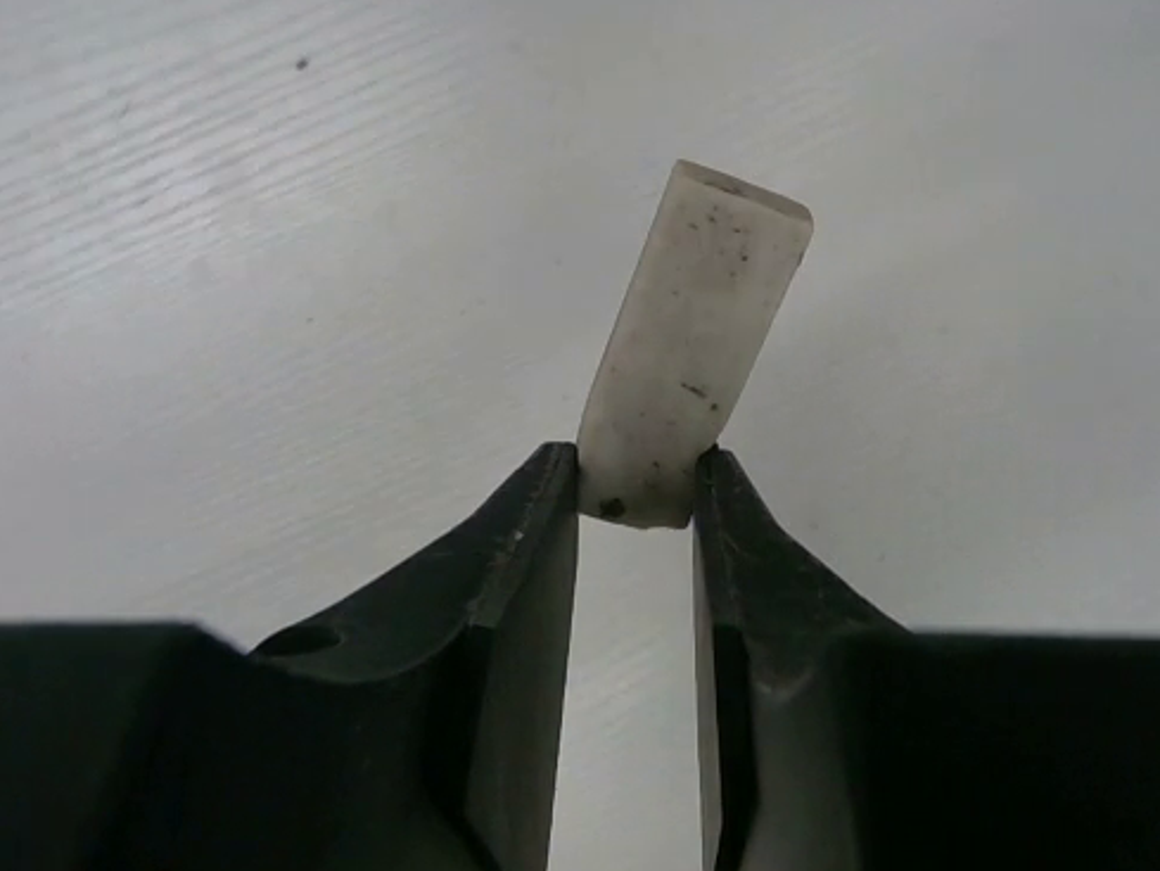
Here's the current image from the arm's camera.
Query: Need to know how long the small eraser seen at (727, 240) is before moving on. (in cm)
Result: ~5.3 cm
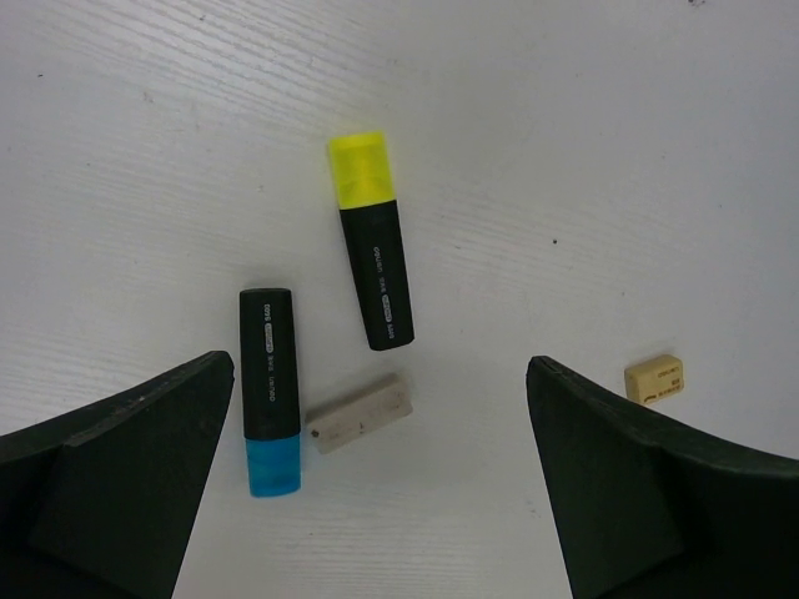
Query: Need to know how long the blue highlighter seen at (270, 389) is before moving on. (in cm)
Result: ~10.4 cm
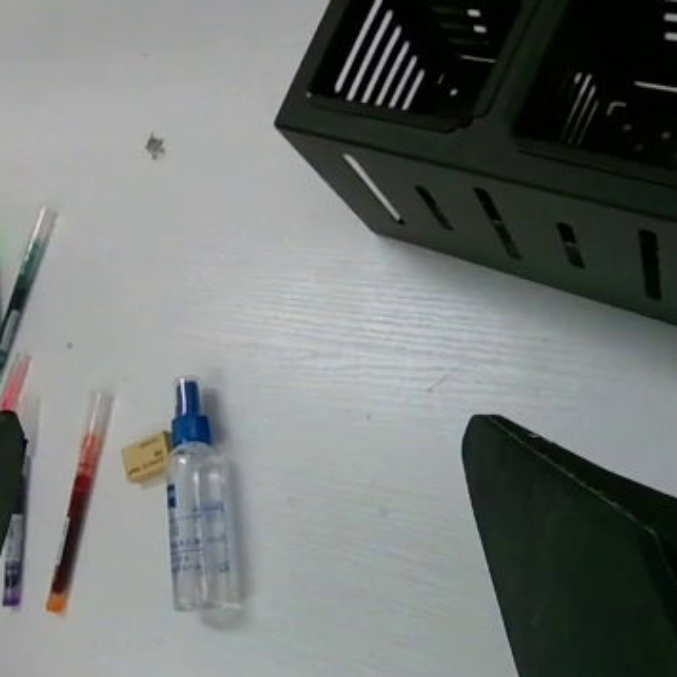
Query: Need to know how long the blue-capped bottle seen at (200, 527) is before moving on. (in cm)
Result: ~12.7 cm
